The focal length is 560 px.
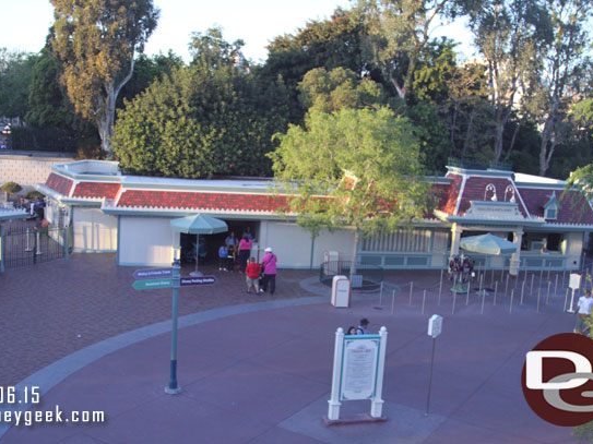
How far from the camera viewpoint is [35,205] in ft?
102

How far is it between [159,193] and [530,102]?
92.8ft

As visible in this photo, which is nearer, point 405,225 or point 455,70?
point 405,225

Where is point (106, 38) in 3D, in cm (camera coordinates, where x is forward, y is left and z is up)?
(3451, 1171, 1131)

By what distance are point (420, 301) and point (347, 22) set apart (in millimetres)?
27562

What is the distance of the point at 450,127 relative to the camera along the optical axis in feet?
129

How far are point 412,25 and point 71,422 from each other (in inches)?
1350

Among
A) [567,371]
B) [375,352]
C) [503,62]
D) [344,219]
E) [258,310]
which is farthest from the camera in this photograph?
[503,62]

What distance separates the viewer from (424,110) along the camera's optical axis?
37230mm

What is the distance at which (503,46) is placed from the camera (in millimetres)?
38070

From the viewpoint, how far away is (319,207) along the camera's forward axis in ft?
65.9

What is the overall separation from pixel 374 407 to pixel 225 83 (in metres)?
23.9

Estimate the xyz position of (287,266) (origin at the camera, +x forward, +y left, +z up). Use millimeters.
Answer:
(23123, 360, -1848)

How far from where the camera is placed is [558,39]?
3787 cm

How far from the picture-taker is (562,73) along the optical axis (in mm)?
38747

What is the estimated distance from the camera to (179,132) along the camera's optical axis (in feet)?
96.0

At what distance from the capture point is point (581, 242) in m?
25.9

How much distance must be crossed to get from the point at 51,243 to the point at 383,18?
26.0 m

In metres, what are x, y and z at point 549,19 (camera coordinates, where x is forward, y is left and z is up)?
(36.86, -16.62, 13.32)

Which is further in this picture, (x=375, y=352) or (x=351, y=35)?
(x=351, y=35)

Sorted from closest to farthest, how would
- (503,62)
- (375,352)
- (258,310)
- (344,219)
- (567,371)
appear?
(567,371) < (375,352) < (258,310) < (344,219) < (503,62)

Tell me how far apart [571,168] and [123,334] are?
39118 mm
